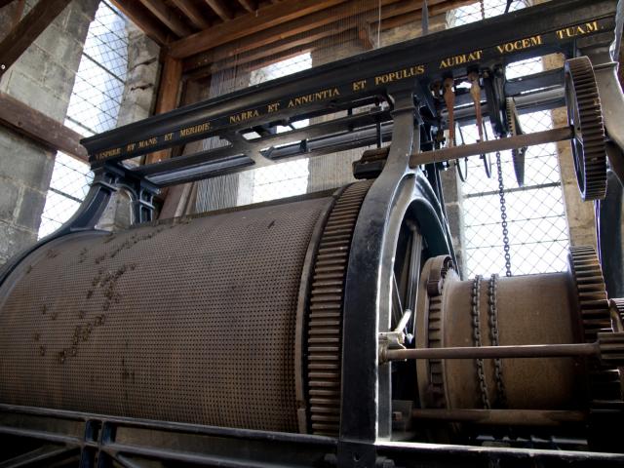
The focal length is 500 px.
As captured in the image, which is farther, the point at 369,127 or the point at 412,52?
the point at 369,127

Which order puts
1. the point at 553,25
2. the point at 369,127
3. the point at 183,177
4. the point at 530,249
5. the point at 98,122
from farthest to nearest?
the point at 98,122, the point at 530,249, the point at 183,177, the point at 369,127, the point at 553,25

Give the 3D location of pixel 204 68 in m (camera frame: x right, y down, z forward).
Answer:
(-1.62, -2.49, 7.57)

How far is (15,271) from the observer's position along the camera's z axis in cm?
279

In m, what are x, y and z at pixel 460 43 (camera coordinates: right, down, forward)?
(0.65, -0.84, 2.21)

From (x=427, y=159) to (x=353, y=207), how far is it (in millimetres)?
426

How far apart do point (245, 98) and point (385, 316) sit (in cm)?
164

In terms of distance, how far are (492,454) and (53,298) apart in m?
2.09

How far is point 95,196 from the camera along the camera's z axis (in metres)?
3.33

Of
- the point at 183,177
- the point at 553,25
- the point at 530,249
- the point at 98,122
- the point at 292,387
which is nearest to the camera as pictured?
the point at 292,387

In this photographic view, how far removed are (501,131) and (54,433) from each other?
2418mm

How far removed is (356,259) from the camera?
65.1 inches

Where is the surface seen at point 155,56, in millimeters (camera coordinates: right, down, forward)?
(-2250, -2558, 7238)

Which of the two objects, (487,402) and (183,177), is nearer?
(487,402)

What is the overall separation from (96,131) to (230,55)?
2.21 meters

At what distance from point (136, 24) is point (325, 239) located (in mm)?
6456

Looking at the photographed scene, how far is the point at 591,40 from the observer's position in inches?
78.4

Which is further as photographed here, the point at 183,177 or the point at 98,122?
the point at 98,122

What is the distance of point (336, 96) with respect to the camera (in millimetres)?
2479

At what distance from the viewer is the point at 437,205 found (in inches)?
97.0

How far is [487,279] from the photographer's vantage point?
200cm

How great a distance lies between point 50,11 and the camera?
4336mm

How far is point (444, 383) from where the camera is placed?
1779mm
